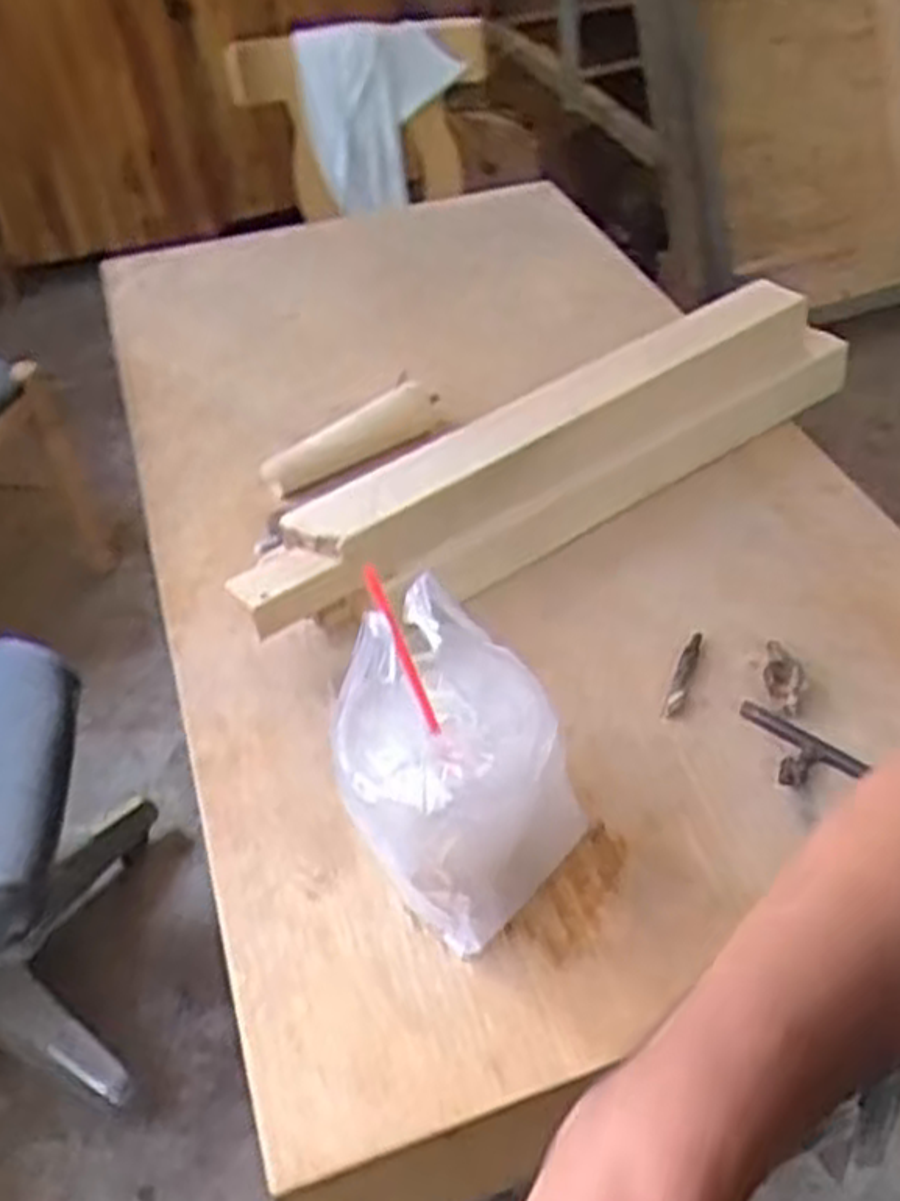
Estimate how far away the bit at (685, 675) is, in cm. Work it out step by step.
Endpoints: (697, 631), (669, 719)
Actual size ≈ 6.7 cm
Apparent size = √((697 − 669)² + (719 − 631)²) = 92 px
Focal length ≈ 1150 px
Depth = focal length × actual size / apparent size = 1150 × 6.7 / 92 = 83.8 cm
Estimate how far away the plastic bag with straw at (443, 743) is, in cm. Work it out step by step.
Endpoints: (362, 622), (579, 842)
Actual size ≈ 17.7 cm
Apparent size = √((579 − 362)² + (842 − 622)²) = 309 px
Depth = focal length × actual size / apparent size = 1150 × 17.7 / 309 = 65.9 cm
